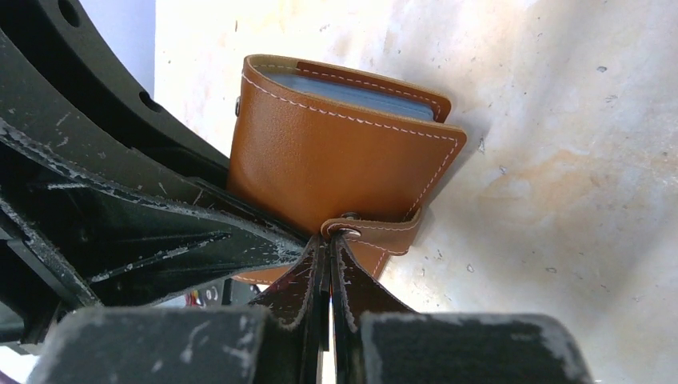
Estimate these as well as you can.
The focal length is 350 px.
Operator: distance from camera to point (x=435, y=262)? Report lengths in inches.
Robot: That's 5.7 in.
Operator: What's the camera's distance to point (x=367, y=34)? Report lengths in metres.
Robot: About 0.163 m.
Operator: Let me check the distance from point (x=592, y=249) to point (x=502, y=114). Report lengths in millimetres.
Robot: It's about 50 mm.
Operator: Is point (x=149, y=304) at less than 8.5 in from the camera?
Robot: yep
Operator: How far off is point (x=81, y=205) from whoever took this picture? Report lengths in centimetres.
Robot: Approximately 10.4 cm.
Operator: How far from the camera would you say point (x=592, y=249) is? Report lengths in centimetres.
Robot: Roughly 10.0 cm.
